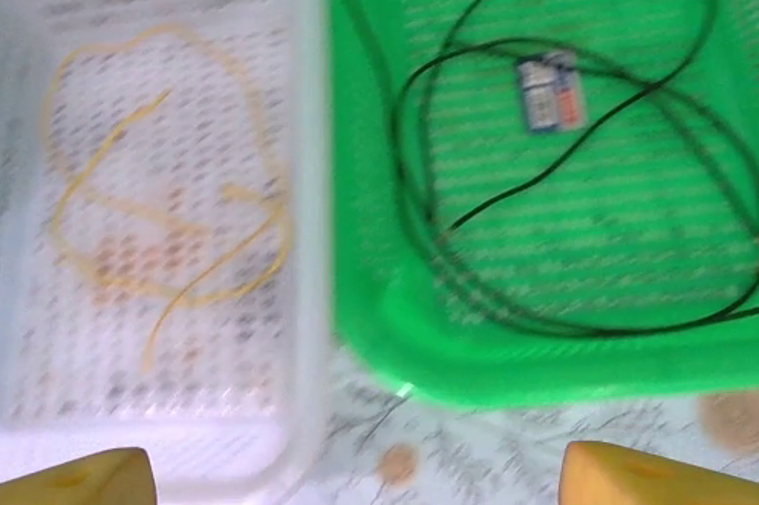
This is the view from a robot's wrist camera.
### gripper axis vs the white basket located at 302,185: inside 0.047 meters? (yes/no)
Yes

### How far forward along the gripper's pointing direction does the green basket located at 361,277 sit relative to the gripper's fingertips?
About 0.162 meters

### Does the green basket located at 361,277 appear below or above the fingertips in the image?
Above

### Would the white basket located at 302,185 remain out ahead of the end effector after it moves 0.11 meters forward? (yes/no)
Yes

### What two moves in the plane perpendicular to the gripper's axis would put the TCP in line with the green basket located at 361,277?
0.005 meters right and 0.052 meters down

